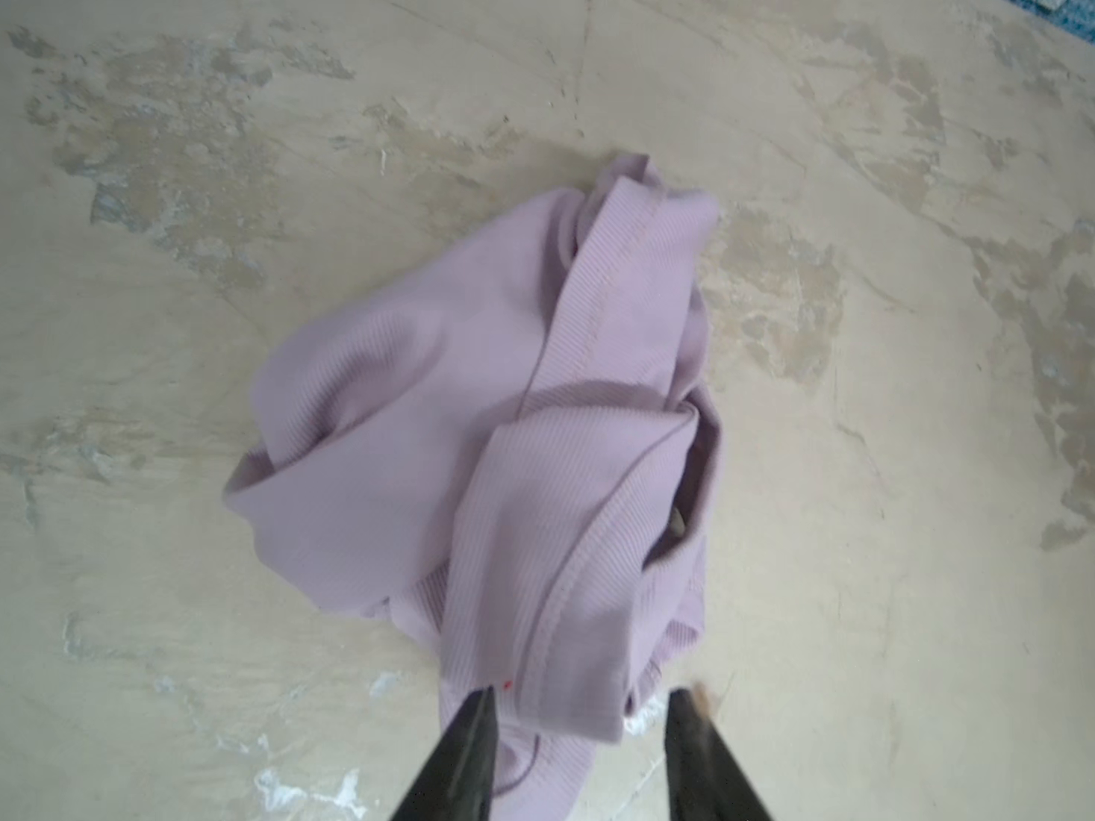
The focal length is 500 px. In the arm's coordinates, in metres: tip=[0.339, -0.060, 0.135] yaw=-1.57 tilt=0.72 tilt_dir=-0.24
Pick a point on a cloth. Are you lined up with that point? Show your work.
Cloth: at (476, 480)
Spot straight below the gripper: (544, 674)
Error right in the image ≈ -0.020 m
Error up in the image ≈ 0.050 m
Image right, in the arm's axes = (cos(yaw), sin(yaw)) = (cos(-1.57), sin(-1.57)) = (0.001, -1.000)
Image up, in the arm's axes = (-sin(yaw), cos(yaw)) = (1.000, 0.001)
Move = error right * image right + error up * image up = -0.020 * (0.001, -1.000) + 0.050 * (1.000, 0.001) = (0.050, 0.020) m
Target = tip + move = (0.339, -0.060) + (0.050, 0.020) = (0.389, -0.040) m
Distance to move = sqrt(0.050^2 + 0.020^2) = 0.054 m
Lined up (within 0.02 m)? 0.054 >= 0.02, so no
